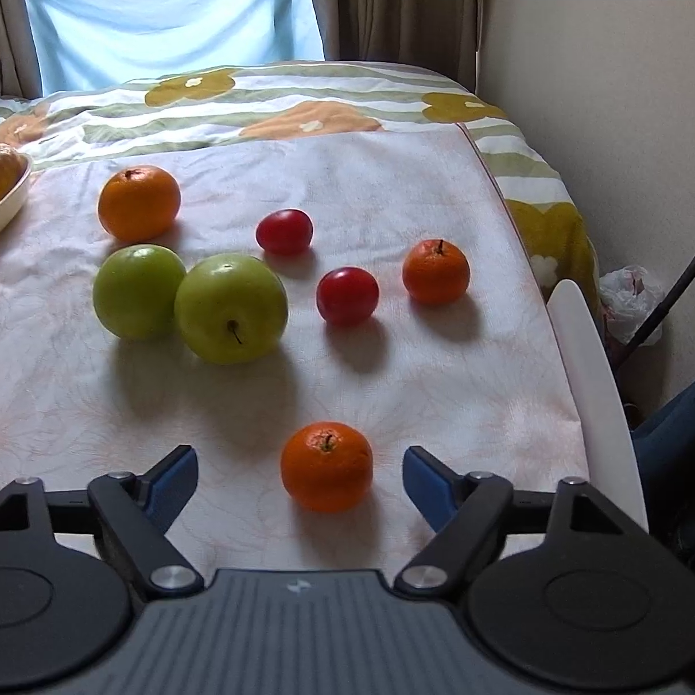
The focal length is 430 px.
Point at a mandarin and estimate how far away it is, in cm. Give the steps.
Location: (326, 466)
Edge pixels: (280, 468), (373, 468)
Apparent size = 373 - 280 = 93 px
Real size ≈ 3.6 cm
Distance = focal length × real size / apparent size = 430 × 3.6 / 93 = 16.6 cm
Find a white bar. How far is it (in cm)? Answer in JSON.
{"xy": [590, 377], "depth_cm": 17.0}
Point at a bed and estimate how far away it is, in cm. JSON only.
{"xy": [303, 108], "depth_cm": 84.3}
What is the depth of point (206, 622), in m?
0.048
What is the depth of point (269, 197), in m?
0.310
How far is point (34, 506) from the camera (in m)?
0.071
